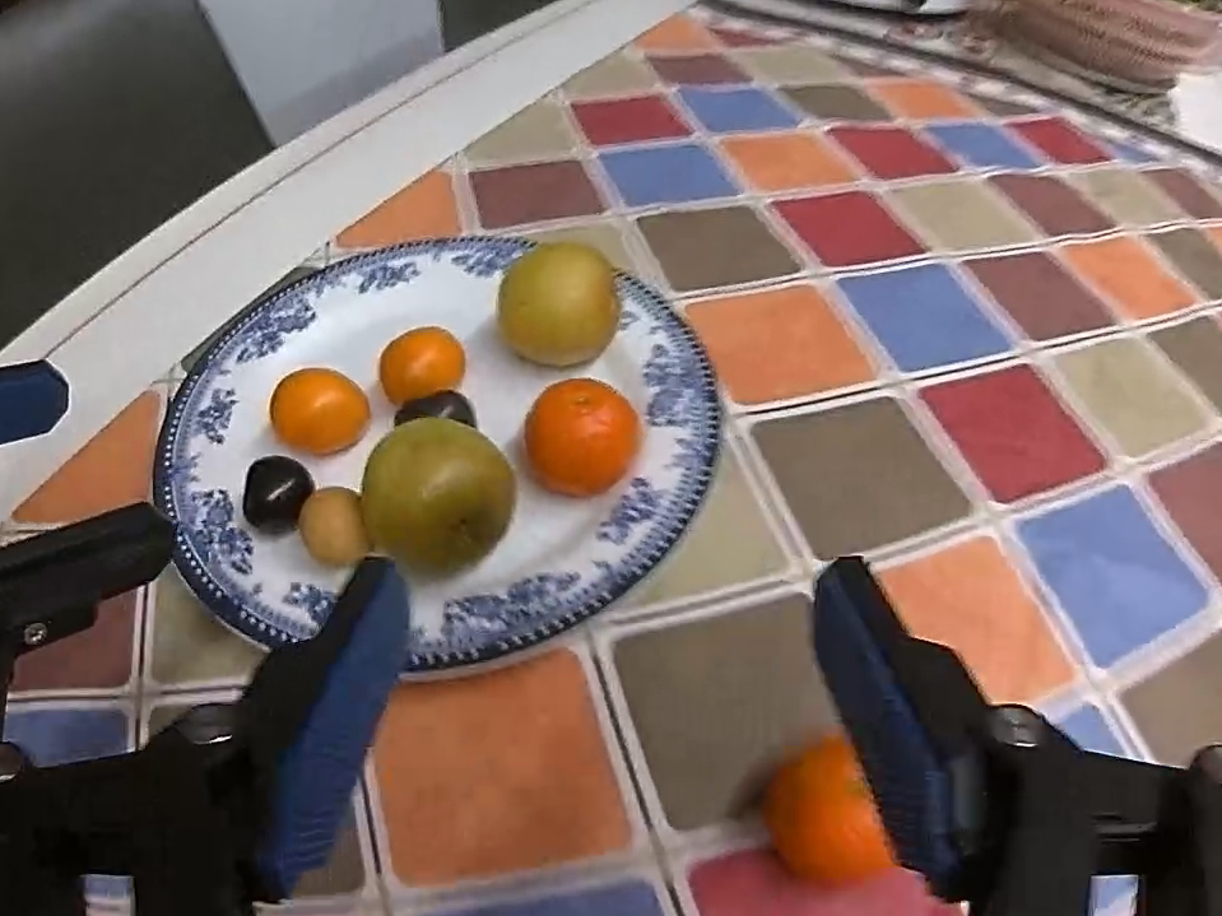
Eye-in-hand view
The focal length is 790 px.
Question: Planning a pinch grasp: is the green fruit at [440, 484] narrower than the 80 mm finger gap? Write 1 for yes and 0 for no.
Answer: 1

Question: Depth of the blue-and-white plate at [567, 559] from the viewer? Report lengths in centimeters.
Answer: Approx. 24.5 cm

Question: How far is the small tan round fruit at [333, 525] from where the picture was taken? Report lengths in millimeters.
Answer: Approx. 236 mm

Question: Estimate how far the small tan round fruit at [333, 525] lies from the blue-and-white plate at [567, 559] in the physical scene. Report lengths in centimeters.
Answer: Approx. 7.6 cm

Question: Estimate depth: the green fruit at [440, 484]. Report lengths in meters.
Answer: Approx. 0.224 m

